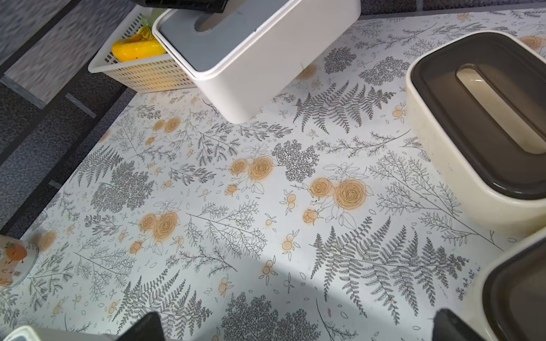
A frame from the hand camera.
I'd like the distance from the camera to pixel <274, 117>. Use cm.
46.5 cm.
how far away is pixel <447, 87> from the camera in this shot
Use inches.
10.8 in.
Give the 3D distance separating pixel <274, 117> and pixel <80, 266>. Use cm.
39.3 cm.
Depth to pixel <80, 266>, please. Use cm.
47.7 cm.
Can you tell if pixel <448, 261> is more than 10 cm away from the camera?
Yes.
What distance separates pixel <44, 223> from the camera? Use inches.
23.2 in.
